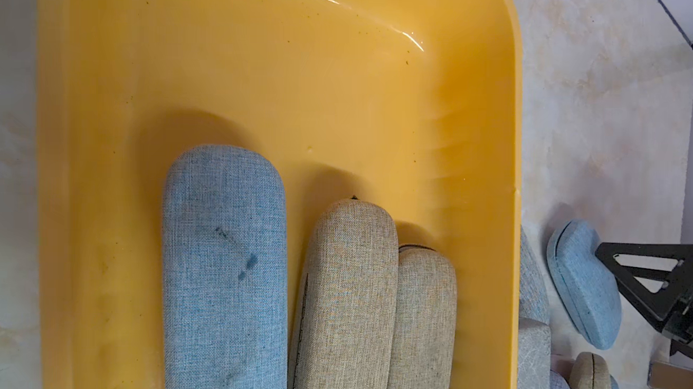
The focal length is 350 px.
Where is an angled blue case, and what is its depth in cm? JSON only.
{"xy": [224, 193], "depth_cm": 16.5}
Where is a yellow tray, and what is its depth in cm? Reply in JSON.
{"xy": [336, 57], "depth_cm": 23.4}
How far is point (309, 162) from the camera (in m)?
0.227
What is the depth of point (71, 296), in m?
0.112
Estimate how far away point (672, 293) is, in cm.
30.7
